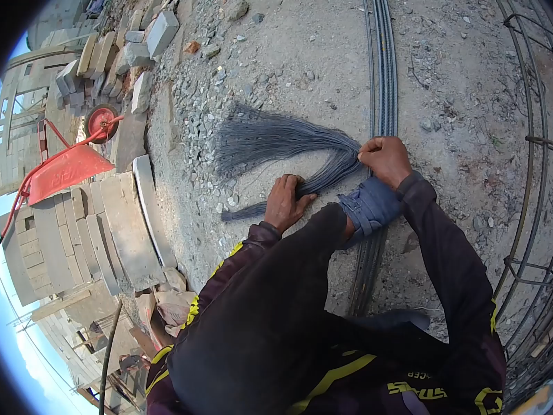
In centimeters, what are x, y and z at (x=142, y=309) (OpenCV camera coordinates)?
(-87.2, 63.2, 104.6)

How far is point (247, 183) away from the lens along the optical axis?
0.625 meters

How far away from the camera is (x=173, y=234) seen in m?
0.900

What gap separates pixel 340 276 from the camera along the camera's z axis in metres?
0.563

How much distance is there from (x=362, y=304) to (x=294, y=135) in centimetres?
49.1

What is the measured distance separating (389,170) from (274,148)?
305 millimetres

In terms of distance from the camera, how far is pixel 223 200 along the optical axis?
0.694 m

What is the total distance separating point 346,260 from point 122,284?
3.166 metres

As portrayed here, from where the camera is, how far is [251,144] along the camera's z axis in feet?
1.867

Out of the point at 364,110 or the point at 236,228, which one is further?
the point at 236,228

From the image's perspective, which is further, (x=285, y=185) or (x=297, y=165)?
(x=297, y=165)

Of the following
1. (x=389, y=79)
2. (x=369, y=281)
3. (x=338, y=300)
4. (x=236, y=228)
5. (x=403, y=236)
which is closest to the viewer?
(x=389, y=79)

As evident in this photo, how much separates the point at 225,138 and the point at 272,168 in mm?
196

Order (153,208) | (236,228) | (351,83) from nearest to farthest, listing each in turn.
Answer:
(351,83)
(236,228)
(153,208)

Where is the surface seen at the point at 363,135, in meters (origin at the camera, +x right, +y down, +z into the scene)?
(0.191, -0.162, 0.426)

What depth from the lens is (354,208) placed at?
0.405 m

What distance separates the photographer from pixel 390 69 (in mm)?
344

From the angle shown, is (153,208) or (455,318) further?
(153,208)

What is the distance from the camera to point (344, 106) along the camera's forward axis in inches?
16.93

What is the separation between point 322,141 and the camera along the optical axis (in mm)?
449

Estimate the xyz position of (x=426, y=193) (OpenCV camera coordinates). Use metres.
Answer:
(0.226, -0.023, 0.263)

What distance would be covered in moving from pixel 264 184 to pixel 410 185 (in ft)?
1.284

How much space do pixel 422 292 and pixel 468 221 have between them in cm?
23.9
